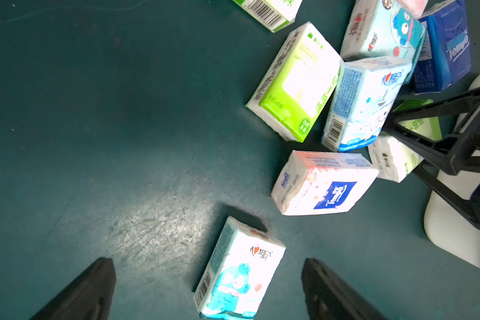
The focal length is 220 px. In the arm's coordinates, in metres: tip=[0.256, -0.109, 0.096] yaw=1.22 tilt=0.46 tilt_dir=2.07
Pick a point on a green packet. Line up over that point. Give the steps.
Green packet: pixel (294, 90)
Spot straight below the gripper: (177, 204)
Offset right in the picture ≈ 0.086 m
Offset up in the picture ≈ 0.083 m
Picture right, in the arm's axes = (cos(yaw), sin(yaw)) = (cos(1.22), sin(1.22)) = (0.344, 0.939)
Picture up, in the arm's axes = (-sin(yaw), cos(yaw)) = (-0.939, 0.344)
Move = offset right × picture right + offset up × picture up = 0.086 × (0.344, 0.939) + 0.083 × (-0.939, 0.344) = (-0.048, 0.109) m
New position = tip + move = (0.256, -0.109) + (-0.048, 0.109) = (0.208, 0.000) m
Distance to move = √((-0.048)² + 0.109²) = 0.119 m
Lined up before the move (within 0.02 m)? 0.119 ≥ 0.02, so no
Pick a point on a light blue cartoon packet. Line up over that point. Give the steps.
Light blue cartoon packet: pixel (247, 254)
Spot straight below the gripper: (177, 204)
Offset right in the picture ≈ 0.050 m
Offset up in the picture ≈ -0.036 m
Picture right, in the arm's axes = (cos(yaw), sin(yaw)) = (cos(1.22), sin(1.22)) = (0.344, 0.939)
Picture up, in the arm's axes = (-sin(yaw), cos(yaw)) = (-0.939, 0.344)
Move = offset right × picture right + offset up × picture up = 0.050 × (0.344, 0.939) + (-0.036) × (-0.939, 0.344) = (0.051, 0.035) m
New position = tip + move = (0.256, -0.109) + (0.051, 0.035) = (0.307, -0.074) m
Distance to move = √(0.051² + 0.035²) = 0.062 m
Lined up before the move (within 0.02 m)? 0.062 ≥ 0.02, so no
